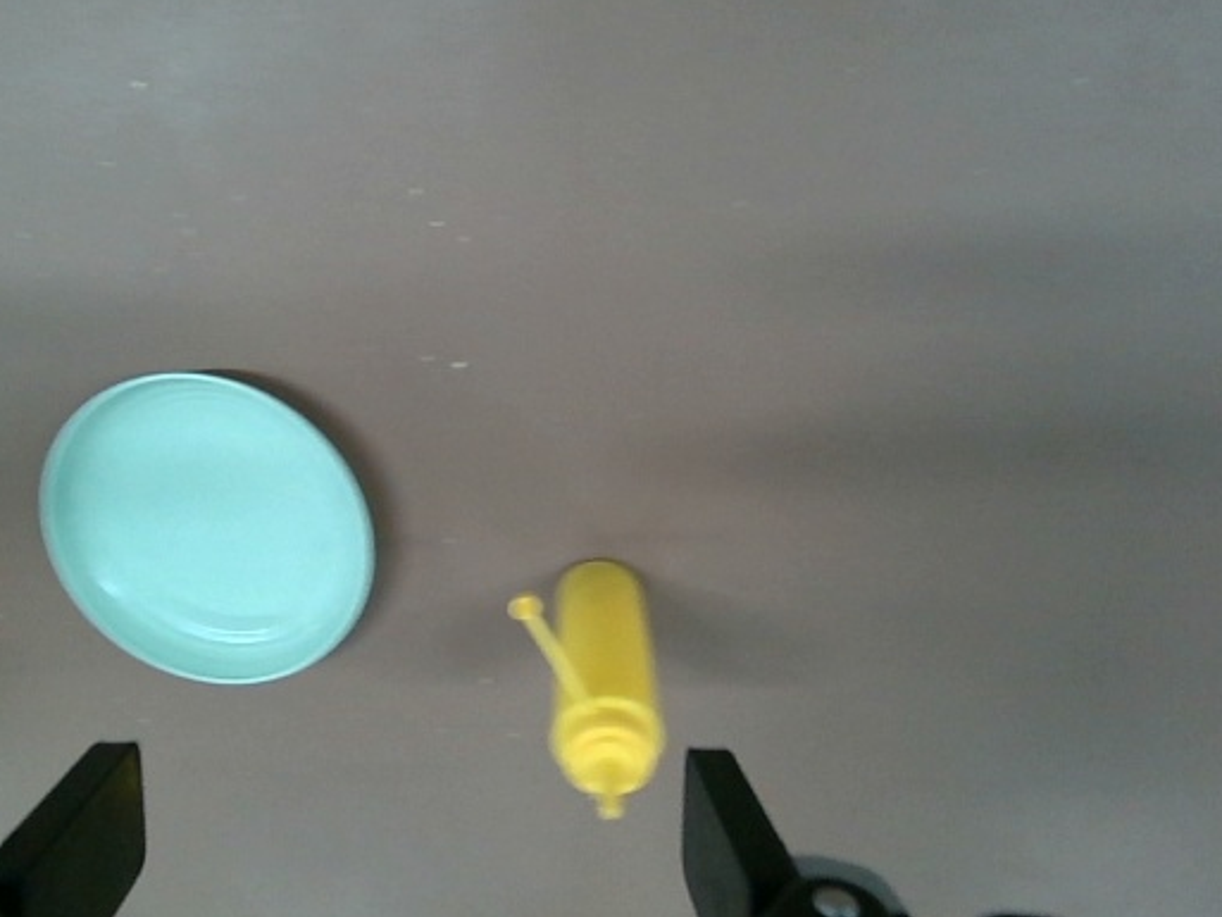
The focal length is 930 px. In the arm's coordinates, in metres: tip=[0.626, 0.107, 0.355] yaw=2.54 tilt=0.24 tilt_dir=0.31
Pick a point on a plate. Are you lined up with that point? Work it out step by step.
Plate: at (206, 525)
Going straight down, the gripper lands at: (553, 350)
Gap right in the picture ≈ -0.208 m
Gap up in the picture ≈ -0.112 m
Picture right, in the arm's axes = (cos(yaw), sin(yaw)) = (cos(2.54), sin(2.54)) = (-0.824, 0.566)
Picture up, in the arm's axes = (-sin(yaw), cos(yaw)) = (-0.566, -0.824)
Move = gap right * picture right + gap up * picture up = -0.208 * (-0.824, 0.566) + (-0.112) * (-0.566, -0.824) = (0.235, -0.025) m
Goal = tip + move = (0.626, 0.107) + (0.235, -0.025) = (0.861, 0.082) m
Distance to move = sqrt(0.235^2 + (-0.025)^2) = 0.236 m
Lined up (within 0.02 m)? 0.236 >= 0.02, so no
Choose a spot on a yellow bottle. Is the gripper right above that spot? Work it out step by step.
Yellow bottle: at (608, 727)
Going straight down, the gripper lands at: (553, 350)
Gap right in the picture ≈ 0.036 m
Gap up in the picture ≈ -0.133 m
Picture right, in the arm's axes = (cos(yaw), sin(yaw)) = (cos(2.54), sin(2.54)) = (-0.824, 0.566)
Picture up, in the arm's axes = (-sin(yaw), cos(yaw)) = (-0.566, -0.824)
Move = gap right * picture right + gap up * picture up = 0.036 * (-0.824, 0.566) + (-0.133) * (-0.566, -0.824) = (0.046, 0.130) m
Goal = tip + move = (0.626, 0.107) + (0.046, 0.130) = (0.672, 0.237) m
Distance to move = sqrt(0.046^2 + 0.130^2) = 0.138 m
Lined up (within 0.02 m)? 0.138 >= 0.02, so no
